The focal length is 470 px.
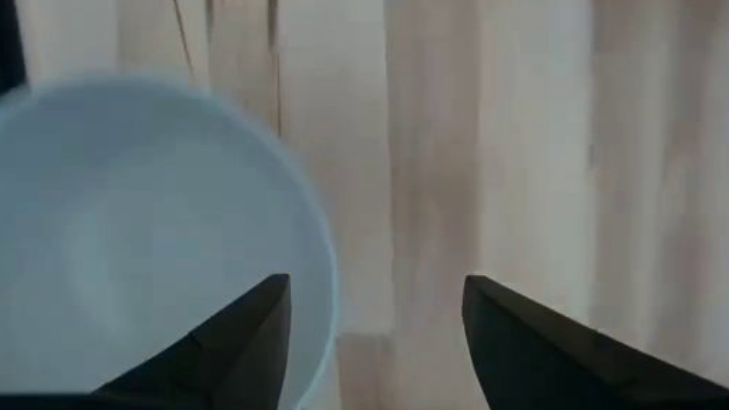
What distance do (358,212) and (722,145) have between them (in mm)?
176

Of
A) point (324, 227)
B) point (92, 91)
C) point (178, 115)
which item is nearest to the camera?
point (92, 91)

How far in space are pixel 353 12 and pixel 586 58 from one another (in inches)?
4.40

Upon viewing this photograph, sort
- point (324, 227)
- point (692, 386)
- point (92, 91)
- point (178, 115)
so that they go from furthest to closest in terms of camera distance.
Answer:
point (324, 227) > point (178, 115) > point (92, 91) > point (692, 386)

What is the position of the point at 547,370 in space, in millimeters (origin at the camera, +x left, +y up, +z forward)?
(-29, -26, 73)

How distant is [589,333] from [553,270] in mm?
175

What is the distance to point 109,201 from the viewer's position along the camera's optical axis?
0.788 ft

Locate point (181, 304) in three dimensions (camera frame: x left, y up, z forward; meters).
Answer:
(0.101, -0.055, 0.249)

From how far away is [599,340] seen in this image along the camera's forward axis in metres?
0.075

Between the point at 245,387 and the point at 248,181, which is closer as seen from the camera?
the point at 245,387

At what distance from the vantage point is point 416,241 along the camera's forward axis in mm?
241

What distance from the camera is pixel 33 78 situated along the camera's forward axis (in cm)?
23.0

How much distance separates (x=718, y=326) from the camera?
9.66 inches

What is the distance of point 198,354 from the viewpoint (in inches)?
2.52

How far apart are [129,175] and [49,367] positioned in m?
0.103

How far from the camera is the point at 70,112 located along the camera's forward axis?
19.1cm

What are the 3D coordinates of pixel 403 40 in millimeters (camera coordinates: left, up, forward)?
(-18, 78, 226)

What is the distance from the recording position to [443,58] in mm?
227

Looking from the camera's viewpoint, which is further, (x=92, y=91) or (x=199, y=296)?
(x=199, y=296)

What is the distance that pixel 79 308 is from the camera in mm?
245

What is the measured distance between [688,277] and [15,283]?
13.05 inches

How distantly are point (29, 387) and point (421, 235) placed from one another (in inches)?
8.00

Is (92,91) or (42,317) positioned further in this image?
(42,317)
